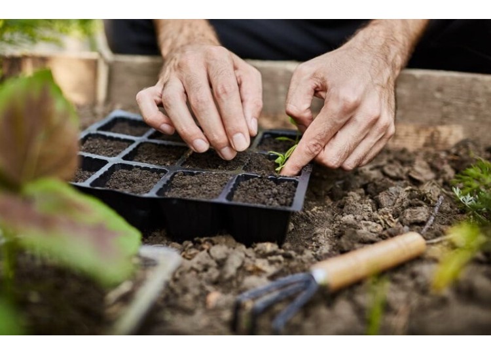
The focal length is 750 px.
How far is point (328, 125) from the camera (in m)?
0.647
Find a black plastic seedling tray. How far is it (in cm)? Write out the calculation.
Position in the image: (188, 206)
Edge pixels: (80, 155), (290, 216)
Apparent span = √((290 − 80)² + (216 − 155)²) = 219 px
Actual span ≈ 18.4 cm
Distance from the camera = focal length × actual span / apparent span = 750 × 18.4 / 219 = 63.0 cm
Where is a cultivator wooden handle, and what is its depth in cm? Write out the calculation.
Position in the image: (368, 261)
Edge pixels: (316, 279), (423, 241)
Apparent span = √((423 − 316)² + (279 − 241)²) = 114 px
Actual span ≈ 8.1 cm
Distance from the camera = focal length × actual span / apparent span = 750 × 8.1 / 114 = 53.3 cm
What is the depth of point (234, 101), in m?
0.646
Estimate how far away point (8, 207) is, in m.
0.464
